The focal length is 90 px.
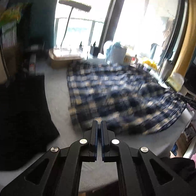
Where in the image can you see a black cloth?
(12, 117)

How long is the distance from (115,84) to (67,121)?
8.11 inches

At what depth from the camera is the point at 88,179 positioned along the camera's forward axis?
0.377ft

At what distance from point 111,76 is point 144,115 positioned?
0.22 m

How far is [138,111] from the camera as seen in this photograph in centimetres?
23.5

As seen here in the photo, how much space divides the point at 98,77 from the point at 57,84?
0.520 feet

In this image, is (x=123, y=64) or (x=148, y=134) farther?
(x=123, y=64)

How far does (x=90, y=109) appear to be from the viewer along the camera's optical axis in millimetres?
227

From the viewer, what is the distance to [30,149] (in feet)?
0.40

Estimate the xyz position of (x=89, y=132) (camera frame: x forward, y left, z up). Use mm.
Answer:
(89, 9, -35)

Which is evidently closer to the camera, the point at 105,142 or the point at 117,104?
the point at 105,142

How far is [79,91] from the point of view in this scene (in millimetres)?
277

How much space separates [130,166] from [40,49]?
1.470ft

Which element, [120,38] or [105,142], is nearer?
[105,142]

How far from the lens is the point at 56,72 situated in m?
0.34

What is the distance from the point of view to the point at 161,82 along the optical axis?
503 mm

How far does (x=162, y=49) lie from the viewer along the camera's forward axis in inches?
50.53

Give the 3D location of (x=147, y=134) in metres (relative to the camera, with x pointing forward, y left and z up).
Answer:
(0.212, -0.133, -0.098)
